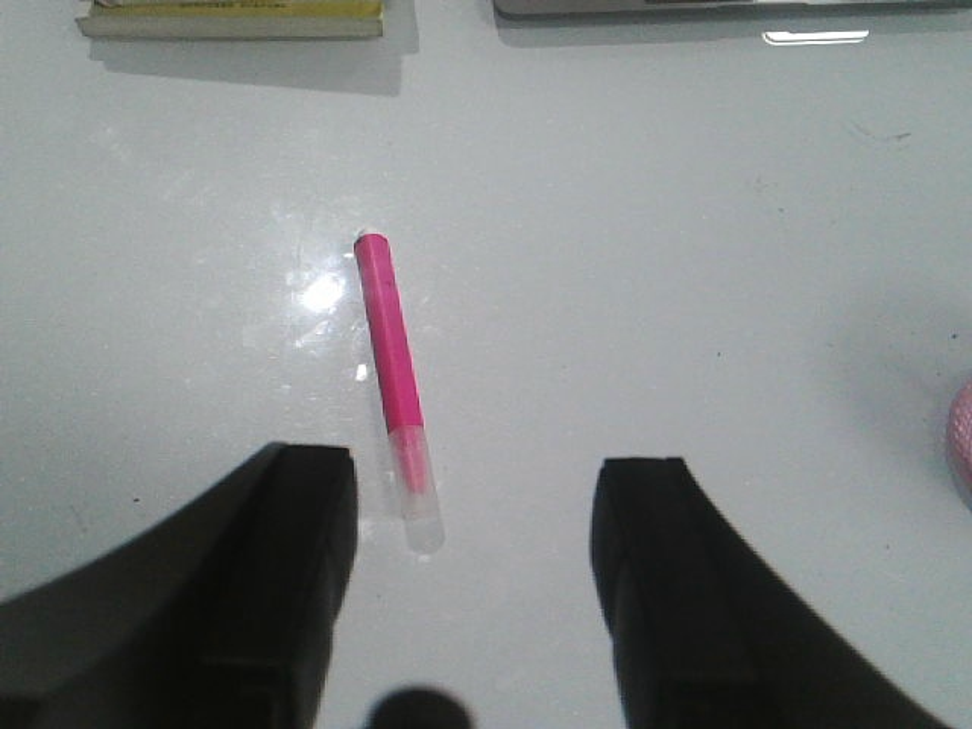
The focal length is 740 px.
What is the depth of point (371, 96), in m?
0.388
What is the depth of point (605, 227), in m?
0.366
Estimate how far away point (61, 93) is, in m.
0.373
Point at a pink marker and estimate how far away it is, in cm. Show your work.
Pixel: (389, 342)
Edges: (370, 232), (428, 551)
Apparent size = sqrt((428 - 370)**2 + (551 - 232)**2) = 324 px
True size ~ 14.0 cm
Depth = focal length * true size / apparent size = 740 * 14.0 / 324 = 32.0 cm
